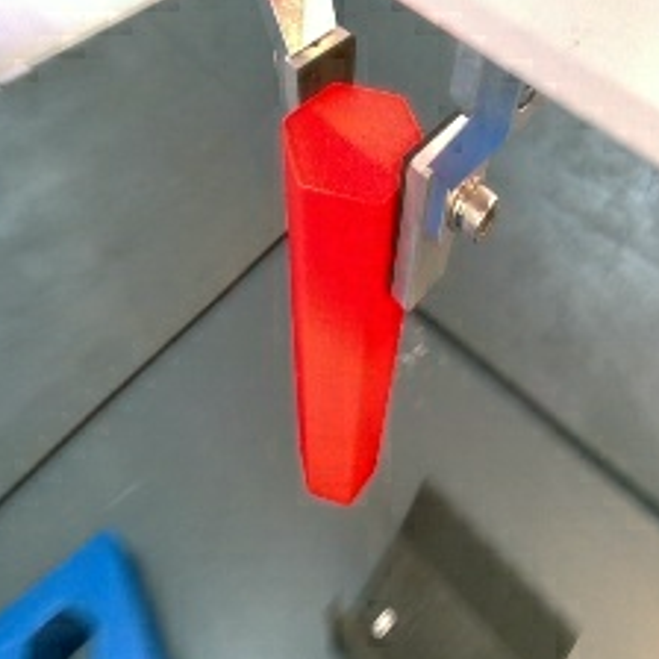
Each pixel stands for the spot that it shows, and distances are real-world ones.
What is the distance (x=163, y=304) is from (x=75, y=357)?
0.272 ft

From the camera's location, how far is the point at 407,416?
407 mm

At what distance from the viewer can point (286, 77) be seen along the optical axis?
0.129m

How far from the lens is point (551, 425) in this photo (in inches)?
15.68

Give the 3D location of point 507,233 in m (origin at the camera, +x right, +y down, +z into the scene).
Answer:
(0.160, -0.065, 0.411)

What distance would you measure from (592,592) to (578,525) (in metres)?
0.038

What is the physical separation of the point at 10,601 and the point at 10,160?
25.9 cm

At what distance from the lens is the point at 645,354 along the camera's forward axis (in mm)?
356

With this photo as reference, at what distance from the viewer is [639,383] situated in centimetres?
35.8

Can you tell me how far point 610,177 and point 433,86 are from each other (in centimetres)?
18.5

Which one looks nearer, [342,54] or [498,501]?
[342,54]

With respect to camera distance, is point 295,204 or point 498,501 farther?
point 498,501

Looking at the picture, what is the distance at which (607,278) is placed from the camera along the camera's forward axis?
371 mm

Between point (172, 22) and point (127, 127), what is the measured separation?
0.306 feet

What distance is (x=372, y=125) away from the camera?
128 millimetres

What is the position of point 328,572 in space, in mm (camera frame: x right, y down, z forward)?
(-1, 137, 346)

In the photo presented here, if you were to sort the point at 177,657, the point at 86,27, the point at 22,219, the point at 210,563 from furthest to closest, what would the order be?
the point at 86,27 > the point at 22,219 > the point at 210,563 > the point at 177,657

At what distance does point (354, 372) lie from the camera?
0.158 meters

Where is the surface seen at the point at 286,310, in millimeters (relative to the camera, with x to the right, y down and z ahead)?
(-43, -15, 468)

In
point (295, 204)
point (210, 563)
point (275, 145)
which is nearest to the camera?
point (295, 204)

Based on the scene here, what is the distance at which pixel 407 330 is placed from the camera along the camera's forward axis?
1.482 ft

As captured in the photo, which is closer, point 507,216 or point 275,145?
point 507,216

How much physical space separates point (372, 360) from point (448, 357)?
0.295 metres
